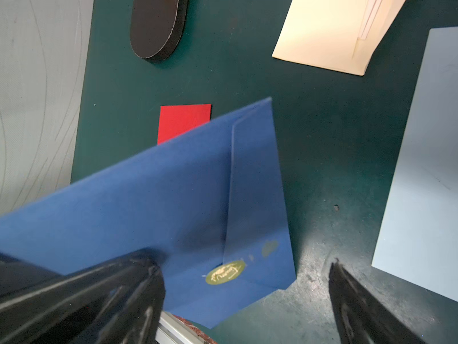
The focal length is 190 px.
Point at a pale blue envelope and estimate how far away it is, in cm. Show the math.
Pixel: (453, 164)
Edges: (442, 28), (442, 295)
Span in pixels = 295 - 28 = 267 px
Real span ≈ 22.2 cm
Distance from the camera = focal length × real span / span in pixels = 190 × 22.2 / 267 = 15.8 cm
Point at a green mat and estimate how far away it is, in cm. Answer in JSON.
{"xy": [335, 134], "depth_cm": 20.7}
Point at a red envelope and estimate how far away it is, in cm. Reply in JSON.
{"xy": [184, 122], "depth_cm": 29.0}
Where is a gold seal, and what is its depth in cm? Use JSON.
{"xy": [225, 275], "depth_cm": 13.8}
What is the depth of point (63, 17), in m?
0.425
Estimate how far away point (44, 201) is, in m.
0.068
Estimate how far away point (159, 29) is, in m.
0.304
